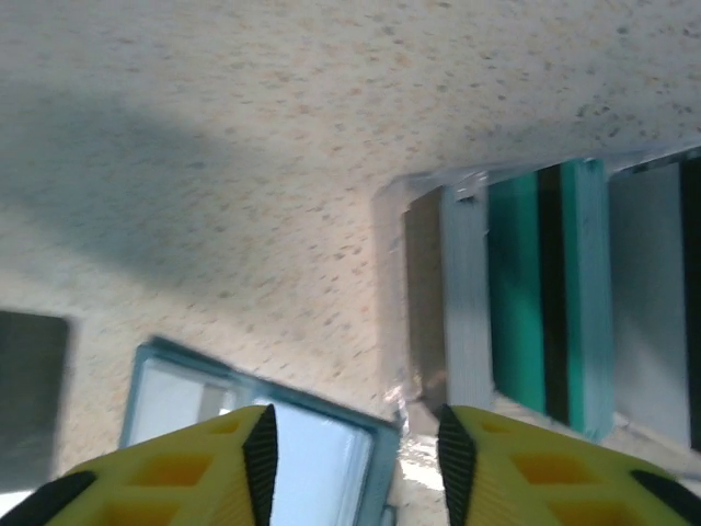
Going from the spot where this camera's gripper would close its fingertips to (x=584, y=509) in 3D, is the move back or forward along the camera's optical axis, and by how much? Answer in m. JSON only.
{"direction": "back", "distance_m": 0.035}

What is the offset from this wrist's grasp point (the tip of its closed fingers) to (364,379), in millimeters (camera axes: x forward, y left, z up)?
(125, -5, -23)

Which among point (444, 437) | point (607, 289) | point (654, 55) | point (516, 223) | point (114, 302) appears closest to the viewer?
point (444, 437)

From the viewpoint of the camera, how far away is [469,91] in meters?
0.200

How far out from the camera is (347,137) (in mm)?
217

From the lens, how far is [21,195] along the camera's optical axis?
0.916 ft

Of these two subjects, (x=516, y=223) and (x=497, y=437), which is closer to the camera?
(x=497, y=437)

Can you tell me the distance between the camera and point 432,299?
0.158 m

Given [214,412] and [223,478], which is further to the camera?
[214,412]

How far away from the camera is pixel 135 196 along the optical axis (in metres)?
0.254

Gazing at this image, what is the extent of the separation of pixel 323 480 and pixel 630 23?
0.252 metres

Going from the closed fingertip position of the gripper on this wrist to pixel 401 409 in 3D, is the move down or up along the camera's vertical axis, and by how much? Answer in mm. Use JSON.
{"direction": "down", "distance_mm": 36}

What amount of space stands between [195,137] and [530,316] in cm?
19.8

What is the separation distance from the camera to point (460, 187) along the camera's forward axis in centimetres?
14.9

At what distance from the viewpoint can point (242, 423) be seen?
8.0 cm

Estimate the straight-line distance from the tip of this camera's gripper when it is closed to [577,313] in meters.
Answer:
0.081

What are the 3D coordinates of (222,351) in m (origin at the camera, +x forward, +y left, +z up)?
(0.241, 0.073, -0.047)

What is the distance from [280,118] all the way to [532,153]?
127 mm

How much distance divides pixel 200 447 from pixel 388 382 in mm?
152

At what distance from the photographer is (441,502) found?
0.210 m

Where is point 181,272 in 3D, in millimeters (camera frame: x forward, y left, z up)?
(247, 98, -3)

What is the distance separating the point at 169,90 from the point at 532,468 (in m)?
0.259

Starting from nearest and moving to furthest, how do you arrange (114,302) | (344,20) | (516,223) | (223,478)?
(223,478) < (516,223) < (344,20) < (114,302)

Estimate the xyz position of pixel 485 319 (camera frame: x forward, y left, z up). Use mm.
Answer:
(146, -46, -18)

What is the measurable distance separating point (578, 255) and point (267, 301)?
6.10 inches

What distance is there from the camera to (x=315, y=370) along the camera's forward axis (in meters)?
0.226

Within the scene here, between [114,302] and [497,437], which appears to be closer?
[497,437]
